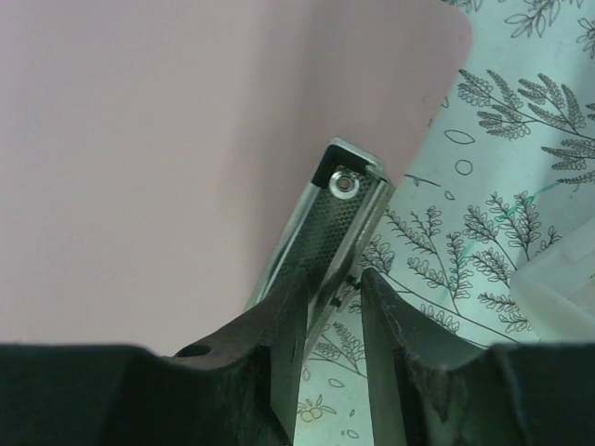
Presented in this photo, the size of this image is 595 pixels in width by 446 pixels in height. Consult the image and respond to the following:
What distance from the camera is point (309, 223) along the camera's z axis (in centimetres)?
15.1

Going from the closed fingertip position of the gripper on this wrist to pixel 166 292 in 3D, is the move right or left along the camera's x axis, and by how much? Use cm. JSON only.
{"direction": "left", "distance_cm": 6.5}

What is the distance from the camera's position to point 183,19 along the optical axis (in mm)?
150

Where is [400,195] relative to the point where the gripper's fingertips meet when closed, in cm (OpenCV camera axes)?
(2.5, -3.0, 0.1)

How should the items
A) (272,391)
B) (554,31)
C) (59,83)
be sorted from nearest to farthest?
(272,391), (554,31), (59,83)

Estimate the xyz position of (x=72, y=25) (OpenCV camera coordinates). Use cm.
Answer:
(-8.2, -7.2, 15.5)

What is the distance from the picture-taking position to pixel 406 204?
14.9 cm

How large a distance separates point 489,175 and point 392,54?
0.187 feet

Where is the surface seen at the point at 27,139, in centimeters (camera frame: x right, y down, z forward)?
(-10.2, -3.2, 16.2)

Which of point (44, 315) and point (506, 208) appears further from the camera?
point (44, 315)

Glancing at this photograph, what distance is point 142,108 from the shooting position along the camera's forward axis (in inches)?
6.13

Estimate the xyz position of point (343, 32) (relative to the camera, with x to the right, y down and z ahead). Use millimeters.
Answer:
(17, -69, 144)

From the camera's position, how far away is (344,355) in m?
0.159

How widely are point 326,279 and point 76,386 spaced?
0.399 feet

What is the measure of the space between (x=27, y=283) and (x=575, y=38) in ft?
0.752

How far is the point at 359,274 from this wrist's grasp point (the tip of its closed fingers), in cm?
1.2

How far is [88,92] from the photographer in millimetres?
157

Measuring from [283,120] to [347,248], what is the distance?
5.3 cm

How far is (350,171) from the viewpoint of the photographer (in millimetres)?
144

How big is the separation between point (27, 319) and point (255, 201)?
105mm

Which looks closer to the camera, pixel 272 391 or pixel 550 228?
pixel 272 391

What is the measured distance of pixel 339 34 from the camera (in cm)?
14.5

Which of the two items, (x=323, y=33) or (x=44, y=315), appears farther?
(x=44, y=315)

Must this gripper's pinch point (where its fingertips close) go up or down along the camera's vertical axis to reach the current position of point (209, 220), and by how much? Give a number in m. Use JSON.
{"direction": "up", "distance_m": 0.021}

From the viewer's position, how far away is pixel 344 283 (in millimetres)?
155

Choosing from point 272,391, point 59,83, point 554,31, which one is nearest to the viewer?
point 272,391
